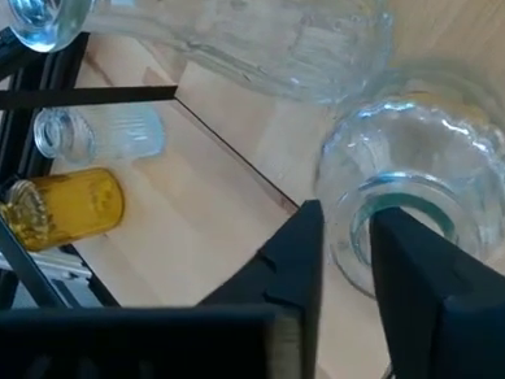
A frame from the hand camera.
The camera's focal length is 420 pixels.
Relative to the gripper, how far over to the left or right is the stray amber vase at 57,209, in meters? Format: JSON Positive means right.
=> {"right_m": -0.215}
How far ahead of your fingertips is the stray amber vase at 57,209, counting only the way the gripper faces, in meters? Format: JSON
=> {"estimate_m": 0.210}
